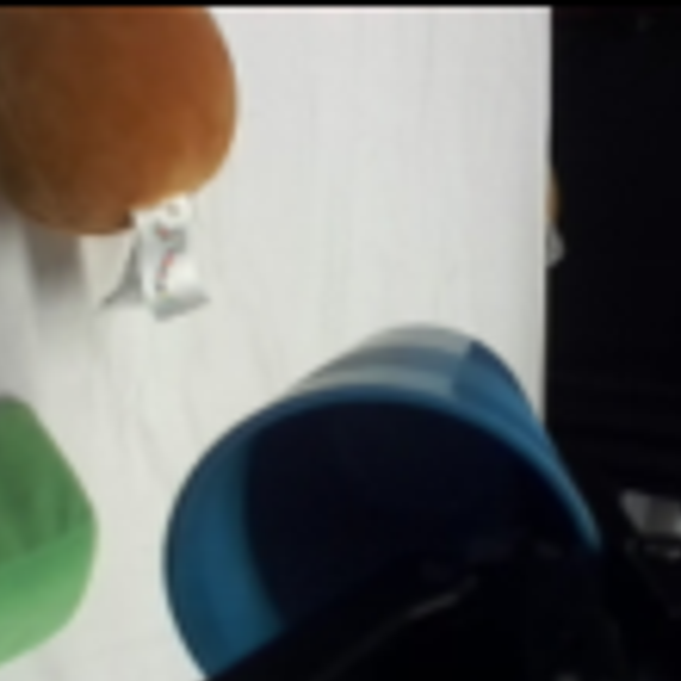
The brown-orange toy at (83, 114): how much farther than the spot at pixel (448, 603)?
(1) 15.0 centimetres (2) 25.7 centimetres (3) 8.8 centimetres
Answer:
(1)
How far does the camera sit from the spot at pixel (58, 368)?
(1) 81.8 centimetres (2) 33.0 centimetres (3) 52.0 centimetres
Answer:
(2)
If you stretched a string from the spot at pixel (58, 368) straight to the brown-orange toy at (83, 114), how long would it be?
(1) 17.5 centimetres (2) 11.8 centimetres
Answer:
(2)
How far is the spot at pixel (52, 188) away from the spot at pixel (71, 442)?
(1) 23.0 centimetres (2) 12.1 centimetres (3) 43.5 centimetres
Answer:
(2)
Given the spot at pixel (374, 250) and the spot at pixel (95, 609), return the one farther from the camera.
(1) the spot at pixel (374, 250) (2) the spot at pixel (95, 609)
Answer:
(1)
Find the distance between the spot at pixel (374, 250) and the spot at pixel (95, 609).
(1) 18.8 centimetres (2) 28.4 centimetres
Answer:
(2)
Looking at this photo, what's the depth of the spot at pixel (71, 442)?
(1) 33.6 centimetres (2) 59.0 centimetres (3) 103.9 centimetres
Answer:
(1)
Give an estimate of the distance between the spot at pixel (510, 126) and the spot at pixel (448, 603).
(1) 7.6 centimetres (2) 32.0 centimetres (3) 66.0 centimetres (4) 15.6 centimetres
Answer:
(3)
